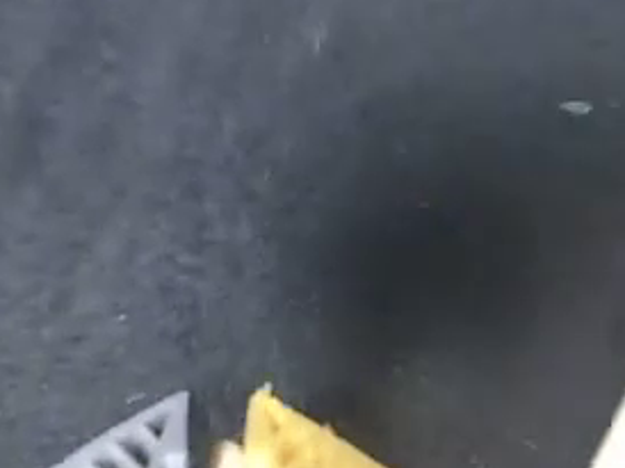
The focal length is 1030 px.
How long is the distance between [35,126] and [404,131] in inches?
1.91

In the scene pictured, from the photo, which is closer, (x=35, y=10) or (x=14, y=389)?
(x=35, y=10)

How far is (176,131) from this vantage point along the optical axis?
0.447 ft

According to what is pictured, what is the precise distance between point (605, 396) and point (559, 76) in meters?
0.052

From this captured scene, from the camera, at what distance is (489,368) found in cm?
15.5

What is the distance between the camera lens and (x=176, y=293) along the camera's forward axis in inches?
5.83

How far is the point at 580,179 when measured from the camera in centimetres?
14.0

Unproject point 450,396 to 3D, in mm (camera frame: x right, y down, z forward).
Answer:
(21, 24, 157)

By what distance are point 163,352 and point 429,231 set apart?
0.043 metres

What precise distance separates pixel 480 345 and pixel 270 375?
31 millimetres

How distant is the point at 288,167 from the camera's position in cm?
13.9

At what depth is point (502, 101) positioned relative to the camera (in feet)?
0.442

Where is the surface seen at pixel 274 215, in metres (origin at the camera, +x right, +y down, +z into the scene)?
(-0.005, -0.003, 0.142)

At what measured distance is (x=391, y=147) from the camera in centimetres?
13.7

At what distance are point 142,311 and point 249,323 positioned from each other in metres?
0.016

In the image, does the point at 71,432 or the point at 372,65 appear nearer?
the point at 372,65

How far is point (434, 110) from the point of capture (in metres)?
0.135

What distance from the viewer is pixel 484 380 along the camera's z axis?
156mm

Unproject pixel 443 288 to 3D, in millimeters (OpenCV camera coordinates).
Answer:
(18, 8, 147)

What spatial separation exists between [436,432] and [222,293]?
41 millimetres
